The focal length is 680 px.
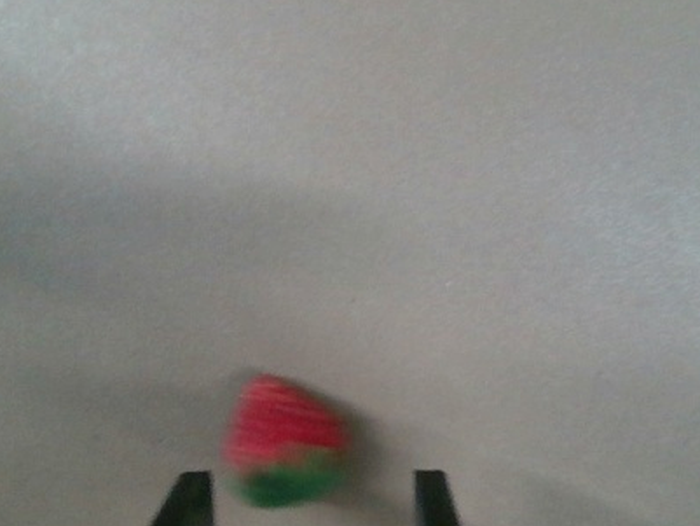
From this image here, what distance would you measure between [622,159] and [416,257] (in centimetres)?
6.3

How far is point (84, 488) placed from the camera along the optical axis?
8.14 inches

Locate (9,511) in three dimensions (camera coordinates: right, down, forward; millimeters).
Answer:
(-106, 77, 210)

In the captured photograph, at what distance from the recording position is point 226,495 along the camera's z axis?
7.99 inches

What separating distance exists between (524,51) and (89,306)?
0.484ft

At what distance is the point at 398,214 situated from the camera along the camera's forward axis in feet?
0.635

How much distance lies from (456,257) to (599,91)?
61 millimetres

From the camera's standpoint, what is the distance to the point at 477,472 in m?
0.194

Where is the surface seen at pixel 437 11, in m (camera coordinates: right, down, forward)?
(0.025, -0.071, 0.190)

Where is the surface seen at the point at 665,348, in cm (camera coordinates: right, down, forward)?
(8.8, 2.4, 18.7)

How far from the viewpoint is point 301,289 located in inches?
7.78

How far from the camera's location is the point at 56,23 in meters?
0.202

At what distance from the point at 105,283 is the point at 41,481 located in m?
0.065

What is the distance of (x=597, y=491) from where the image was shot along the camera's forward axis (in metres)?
0.191

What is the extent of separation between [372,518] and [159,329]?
84mm

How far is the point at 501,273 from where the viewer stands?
0.627ft

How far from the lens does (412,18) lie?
0.625ft
